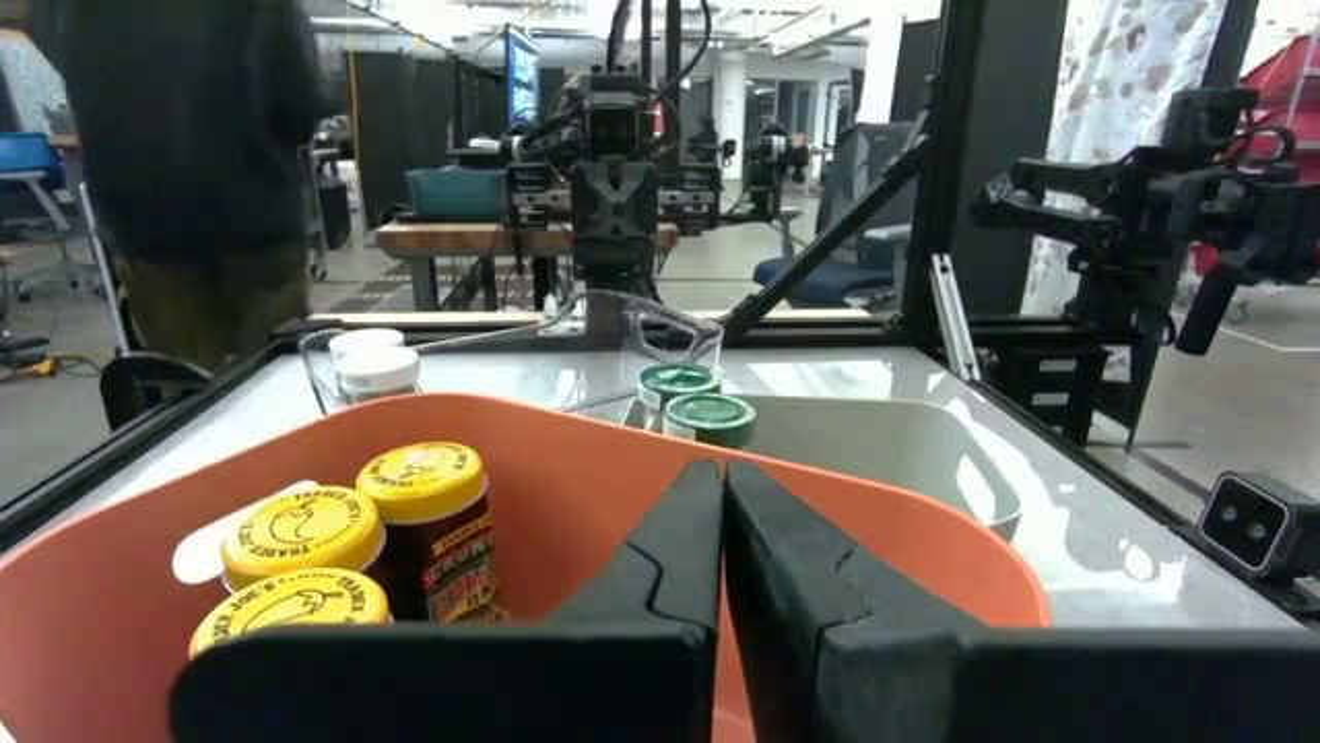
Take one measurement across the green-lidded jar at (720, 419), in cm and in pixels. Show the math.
Real span ≈ 4.2 cm
Endpoints: (665, 409), (754, 426)
Span in the image = √((754 - 665)² + (426 - 409)²) = 91 px
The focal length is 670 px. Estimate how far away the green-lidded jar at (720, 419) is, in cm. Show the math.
Distance = focal length × real span / span in the image = 670 × 4.2 / 91 = 30.9 cm
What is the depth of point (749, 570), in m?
0.082
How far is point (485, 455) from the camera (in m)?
0.313
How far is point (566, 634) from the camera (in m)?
0.035
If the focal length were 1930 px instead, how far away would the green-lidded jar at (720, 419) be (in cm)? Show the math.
Distance = focal length × real span / span in the image = 1930 × 4.2 / 91 = 89.1 cm
